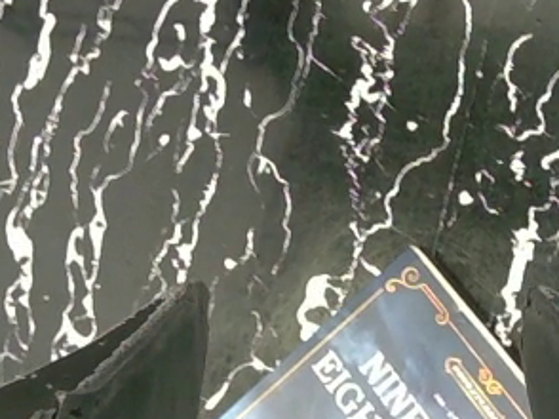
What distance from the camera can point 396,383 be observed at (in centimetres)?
34.5

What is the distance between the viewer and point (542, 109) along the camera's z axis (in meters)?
0.352

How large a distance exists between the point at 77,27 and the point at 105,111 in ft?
0.221

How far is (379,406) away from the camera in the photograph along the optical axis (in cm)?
34.7

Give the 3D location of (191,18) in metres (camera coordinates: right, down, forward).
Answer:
(-0.053, -0.117, 0.464)

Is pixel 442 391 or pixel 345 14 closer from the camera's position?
pixel 442 391

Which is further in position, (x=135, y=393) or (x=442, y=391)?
(x=442, y=391)

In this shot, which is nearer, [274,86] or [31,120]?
[274,86]

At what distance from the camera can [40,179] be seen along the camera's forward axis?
1.631ft

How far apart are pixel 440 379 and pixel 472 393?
0.053 feet

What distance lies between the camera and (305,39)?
1.387 ft

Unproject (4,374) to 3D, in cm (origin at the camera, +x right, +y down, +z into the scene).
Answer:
(-16.9, 10.2, 48.2)

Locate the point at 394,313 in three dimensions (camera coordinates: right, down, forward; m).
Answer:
(0.055, 0.049, 0.352)

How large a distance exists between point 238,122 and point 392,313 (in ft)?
0.490

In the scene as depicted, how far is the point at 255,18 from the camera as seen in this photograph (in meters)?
0.441

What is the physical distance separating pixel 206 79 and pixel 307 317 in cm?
15.6

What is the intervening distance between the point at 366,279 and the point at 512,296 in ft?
0.248

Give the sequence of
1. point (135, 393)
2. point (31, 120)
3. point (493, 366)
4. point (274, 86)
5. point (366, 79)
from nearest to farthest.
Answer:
point (135, 393) < point (493, 366) < point (366, 79) < point (274, 86) < point (31, 120)

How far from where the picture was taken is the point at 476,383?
1.071 feet

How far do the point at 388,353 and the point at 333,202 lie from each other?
88mm

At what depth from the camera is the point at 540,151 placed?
1.145ft

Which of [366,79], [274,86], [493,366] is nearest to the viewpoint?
[493,366]

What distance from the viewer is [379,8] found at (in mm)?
404
